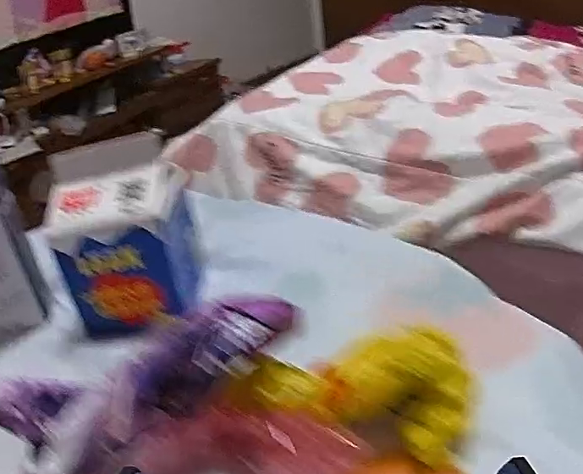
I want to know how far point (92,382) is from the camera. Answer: roughly 0.272m
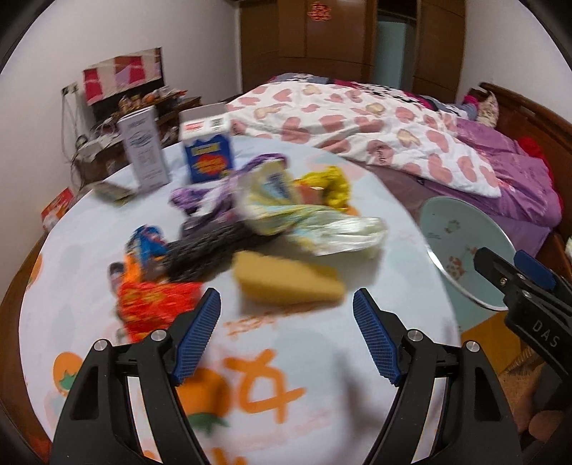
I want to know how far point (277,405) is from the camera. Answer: roughly 0.118m
